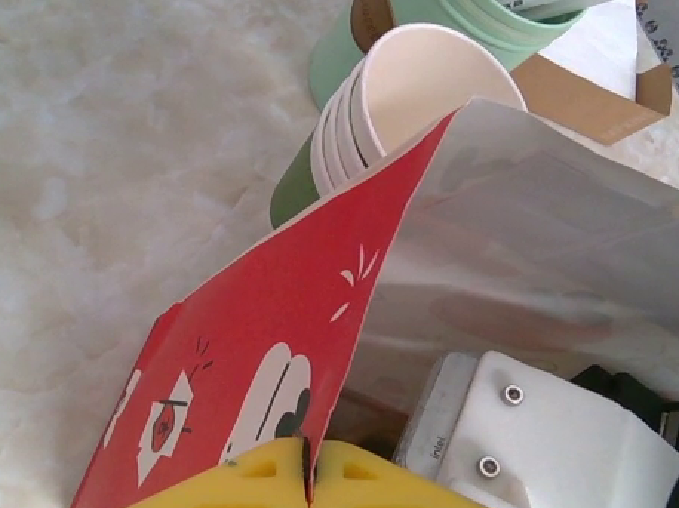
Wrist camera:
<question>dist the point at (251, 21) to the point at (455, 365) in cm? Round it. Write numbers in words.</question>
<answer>thirty-three centimetres</answer>
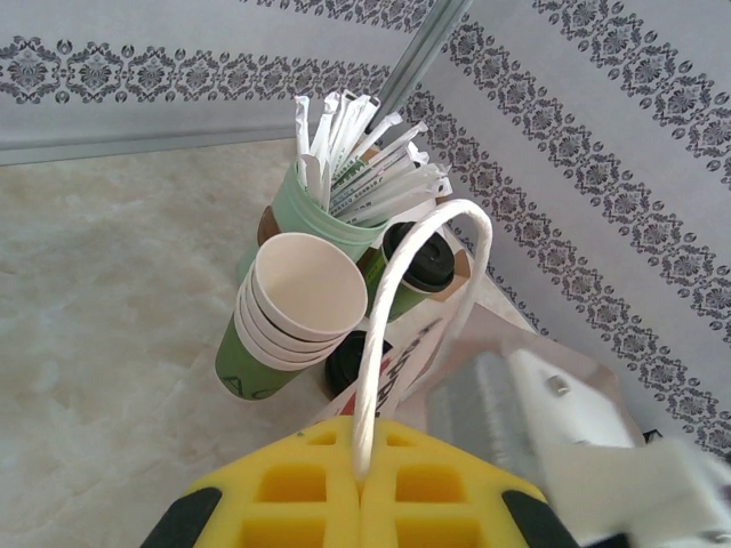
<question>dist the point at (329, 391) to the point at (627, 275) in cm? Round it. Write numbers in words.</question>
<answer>fifty-one centimetres</answer>
